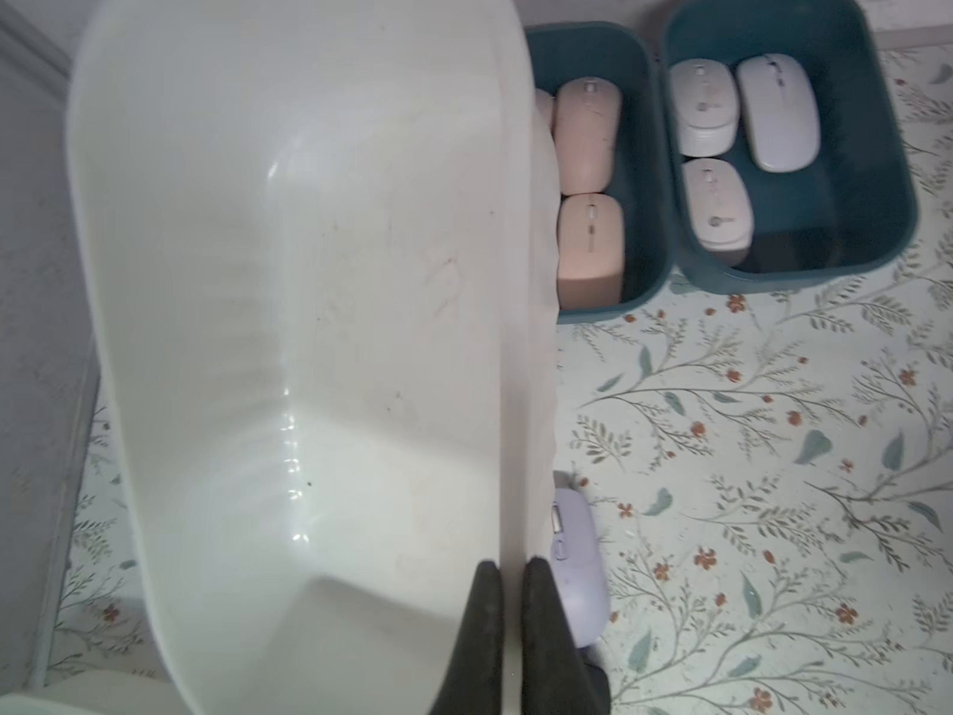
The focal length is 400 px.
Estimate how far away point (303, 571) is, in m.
0.177
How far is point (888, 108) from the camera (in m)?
0.319
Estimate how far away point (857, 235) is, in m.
0.341
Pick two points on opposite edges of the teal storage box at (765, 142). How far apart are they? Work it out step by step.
True size ≈ 18.0 cm
Endpoints: (668, 151), (898, 130)
Apparent size = √((898 − 668)² + (151 − 130)²) = 231 px
